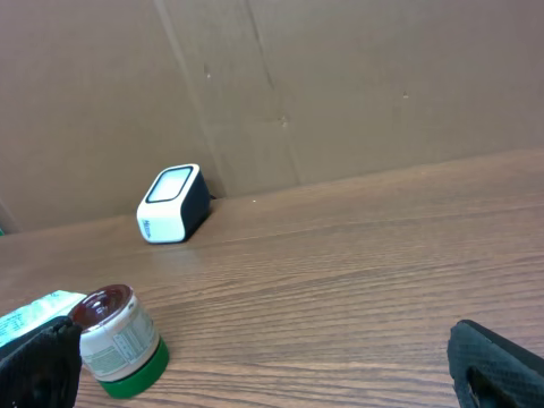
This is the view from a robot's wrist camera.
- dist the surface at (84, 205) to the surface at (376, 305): 0.726 meters.
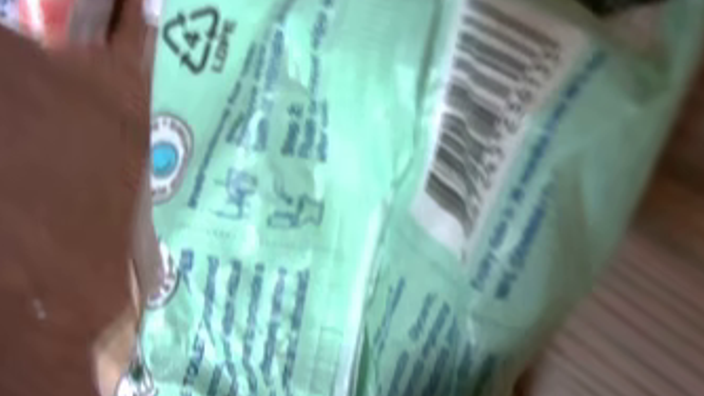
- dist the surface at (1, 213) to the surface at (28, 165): 0.030 meters.
